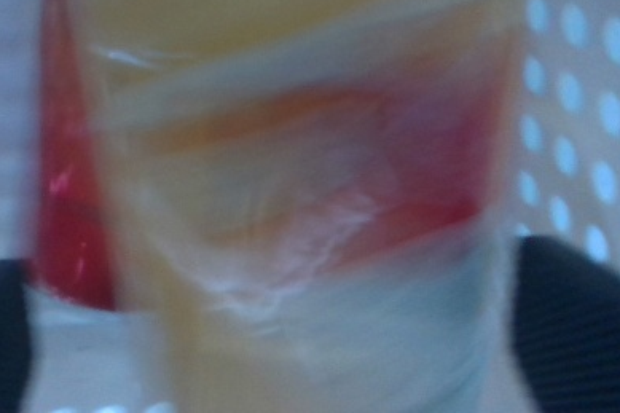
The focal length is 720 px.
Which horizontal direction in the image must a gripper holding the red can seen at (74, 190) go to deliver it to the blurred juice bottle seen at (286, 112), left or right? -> Right
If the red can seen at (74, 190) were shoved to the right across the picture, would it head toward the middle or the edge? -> The middle
